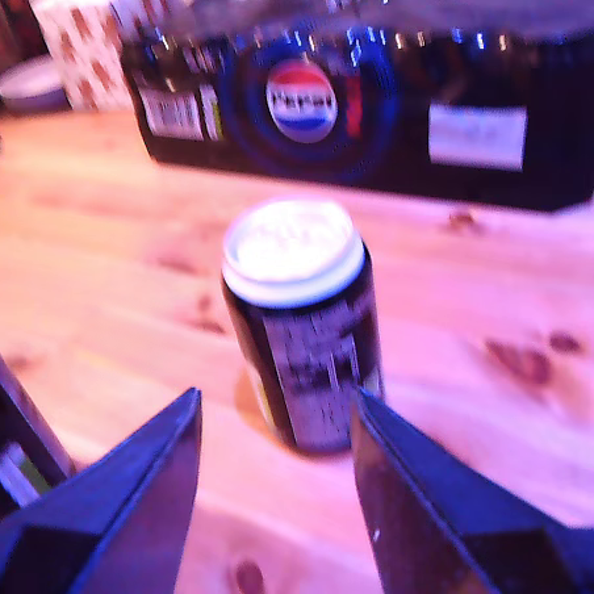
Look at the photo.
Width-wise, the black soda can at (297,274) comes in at 0.059 metres.
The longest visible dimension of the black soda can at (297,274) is 0.120 metres.
